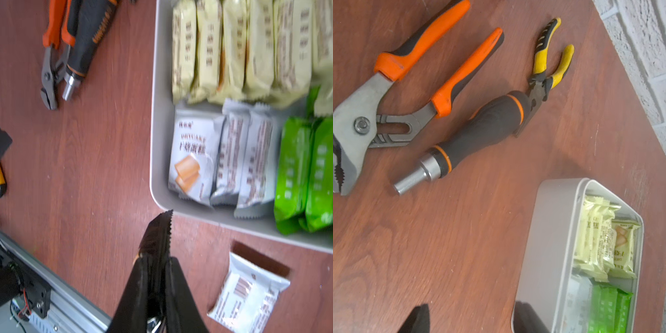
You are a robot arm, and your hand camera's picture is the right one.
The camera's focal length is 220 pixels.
fingertips to the orange pliers at (368, 120), forward component along the approach axis only? I need it in inches. Round it. Number only.
4
How far do I shift left or right to line up with the orange pliers at (368, 120)? I need it in inches. Round it. Number only. Use signs: + is right.
-3
